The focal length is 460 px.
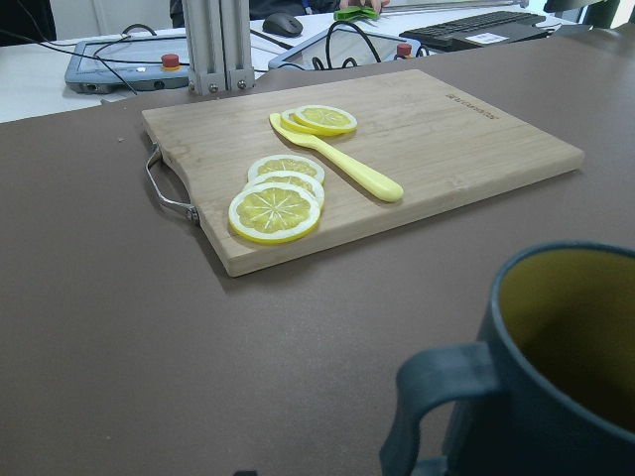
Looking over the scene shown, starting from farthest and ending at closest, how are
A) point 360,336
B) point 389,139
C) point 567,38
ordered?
point 567,38
point 389,139
point 360,336

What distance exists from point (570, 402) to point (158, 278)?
23.1 centimetres

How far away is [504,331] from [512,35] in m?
0.97

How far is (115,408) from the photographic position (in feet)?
0.69

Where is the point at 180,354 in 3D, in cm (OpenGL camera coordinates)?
(-7.1, -5.8, -23.6)

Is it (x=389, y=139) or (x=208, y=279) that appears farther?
(x=389, y=139)

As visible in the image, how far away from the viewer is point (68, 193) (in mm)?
349

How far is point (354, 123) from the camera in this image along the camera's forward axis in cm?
41.0

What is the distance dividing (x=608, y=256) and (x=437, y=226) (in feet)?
0.56

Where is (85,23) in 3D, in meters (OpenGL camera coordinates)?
(-1.068, 1.001, -2.112)

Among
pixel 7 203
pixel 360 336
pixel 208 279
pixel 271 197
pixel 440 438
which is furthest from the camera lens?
pixel 7 203

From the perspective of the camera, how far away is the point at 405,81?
20.48 inches

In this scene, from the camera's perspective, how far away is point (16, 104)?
28.67 inches

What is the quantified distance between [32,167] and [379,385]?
0.33 m

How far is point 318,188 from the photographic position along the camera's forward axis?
1.045 ft

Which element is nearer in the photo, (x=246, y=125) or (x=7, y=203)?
(x=7, y=203)

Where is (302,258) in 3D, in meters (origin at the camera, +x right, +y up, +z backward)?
(-0.010, -0.011, -0.299)

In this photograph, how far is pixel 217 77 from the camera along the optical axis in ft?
1.61

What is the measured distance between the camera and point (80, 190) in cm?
35.2

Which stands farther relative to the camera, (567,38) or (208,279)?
(567,38)

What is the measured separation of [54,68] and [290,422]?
0.91 metres

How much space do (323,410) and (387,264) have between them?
11.3cm

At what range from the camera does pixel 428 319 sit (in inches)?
10.27
